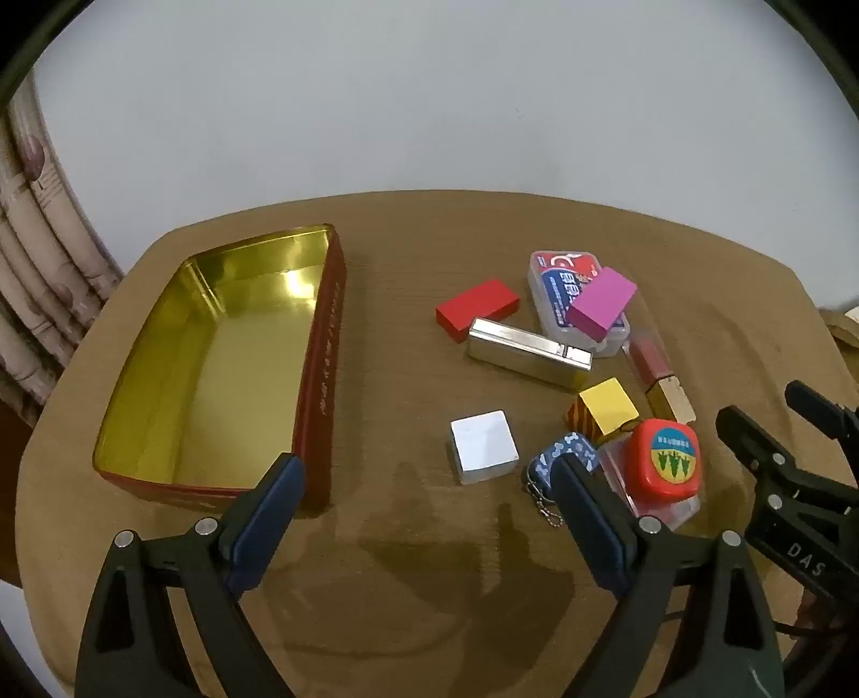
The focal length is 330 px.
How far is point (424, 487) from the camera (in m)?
0.19
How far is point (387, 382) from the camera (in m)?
0.24
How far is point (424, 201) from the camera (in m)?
0.39
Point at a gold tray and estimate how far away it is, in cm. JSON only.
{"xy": [225, 384], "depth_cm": 24.3}
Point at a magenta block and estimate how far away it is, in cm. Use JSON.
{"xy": [604, 299], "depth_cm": 22.1}
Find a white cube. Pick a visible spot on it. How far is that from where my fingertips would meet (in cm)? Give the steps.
Where the fingertips would meet: pixel (425, 449), depth ≈ 13.1 cm
White cube: pixel (484, 449), depth ≈ 17.9 cm
Ahead = object depth - fingertip depth = 17.9 - 13.1 = 4.8 cm
Right of the fingertips ≈ 3.3 cm
Down from the fingertips ≈ 1.3 cm
Straight-line distance = √(ahead² + right² + down²) = √(4.8² + 3.3² + 1.3²) = 6.0 cm
